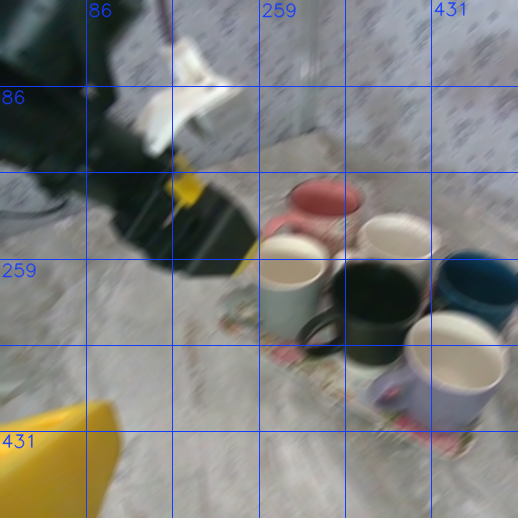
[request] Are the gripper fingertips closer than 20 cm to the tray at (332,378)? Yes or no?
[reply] no
